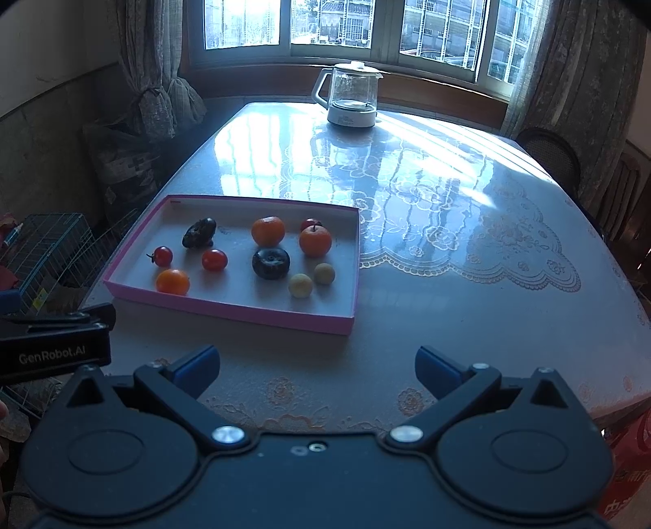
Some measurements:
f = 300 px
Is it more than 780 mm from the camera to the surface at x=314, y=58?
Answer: yes
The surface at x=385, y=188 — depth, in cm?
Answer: 50.0 cm
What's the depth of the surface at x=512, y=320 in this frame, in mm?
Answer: 315 mm
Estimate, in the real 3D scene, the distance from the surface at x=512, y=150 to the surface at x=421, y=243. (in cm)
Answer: 67.9 cm
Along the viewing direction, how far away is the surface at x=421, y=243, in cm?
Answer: 40.2 cm
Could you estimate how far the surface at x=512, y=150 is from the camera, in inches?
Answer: 29.6 in
